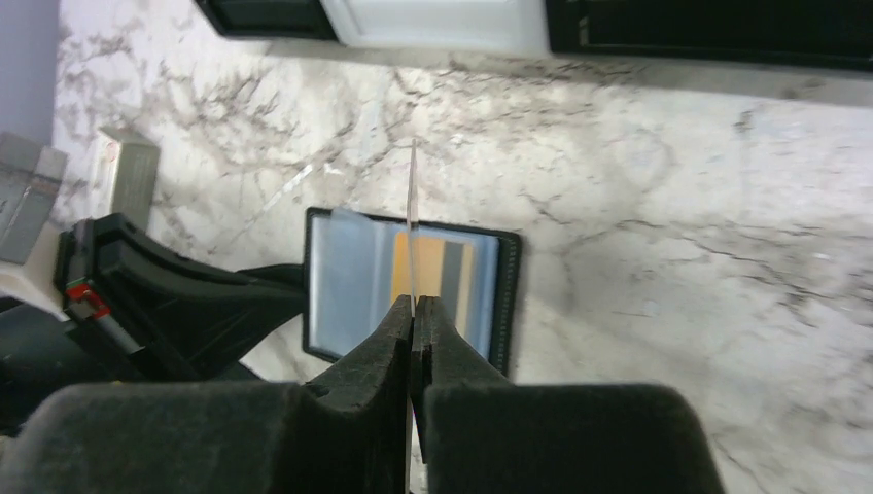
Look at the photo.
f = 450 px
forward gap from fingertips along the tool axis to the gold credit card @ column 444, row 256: 2.8 inches
